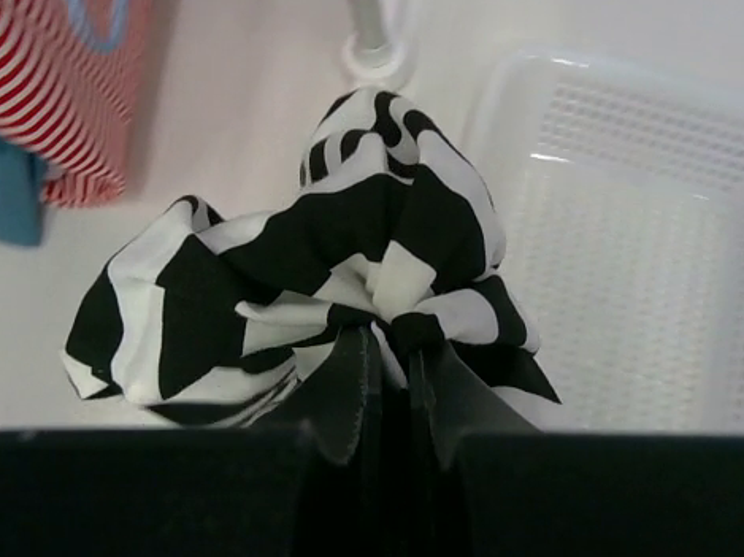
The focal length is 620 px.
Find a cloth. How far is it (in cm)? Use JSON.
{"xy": [216, 311], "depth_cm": 14.8}
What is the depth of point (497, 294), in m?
0.14
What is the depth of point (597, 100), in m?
0.46
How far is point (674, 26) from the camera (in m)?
0.57
